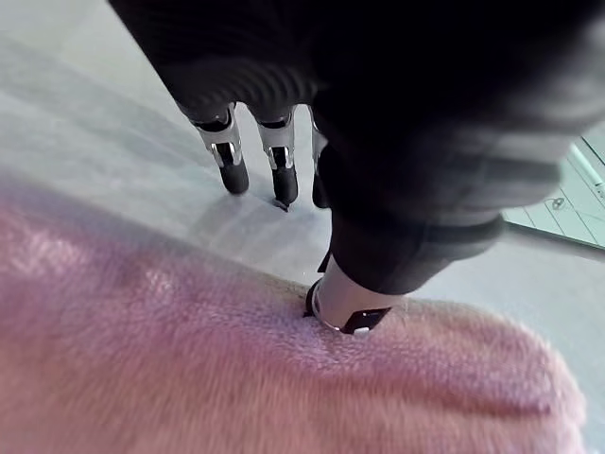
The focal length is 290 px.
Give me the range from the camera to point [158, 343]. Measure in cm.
12.8 centimetres.
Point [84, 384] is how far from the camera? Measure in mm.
119 millimetres.
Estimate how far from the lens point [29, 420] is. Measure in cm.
10.8 centimetres.
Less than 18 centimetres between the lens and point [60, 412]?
Yep.
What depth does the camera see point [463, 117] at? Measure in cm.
5.1 centimetres.
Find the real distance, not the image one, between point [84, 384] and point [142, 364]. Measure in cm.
2.3 centimetres.
